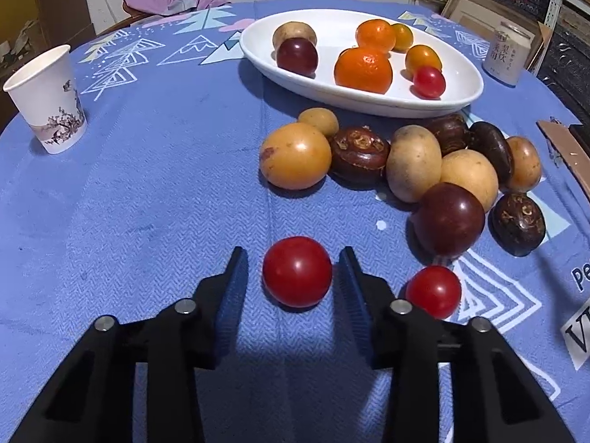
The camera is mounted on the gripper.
Query: Pretend the robot grabs the red cherry tomato @ (x=297, y=271) and brings it to the dark red plum. Does the gripper carry it left or right in the frame?
Result: right
Query: Is the red cherry tomato @ (x=297, y=271) under 5.2 centimetres across?
Result: Yes.
Query: If the robot picked up the dark red plum, which way would it have to carry it in the image to reach the white oval plate @ (x=341, y=30), down or up?
Result: up
Query: With the camera as the reference point, is the red cherry tomato @ (x=297, y=271) farther or closer than the white oval plate @ (x=341, y=30)?
Result: closer
Query: depth relative to the camera, the white oval plate @ (x=341, y=30) vs the dark red plum: farther or closer?
Result: farther
Query: In this photo, which way must the white oval plate @ (x=341, y=30) travel vertically to reach the red cherry tomato @ (x=297, y=271): up or down?
Result: down
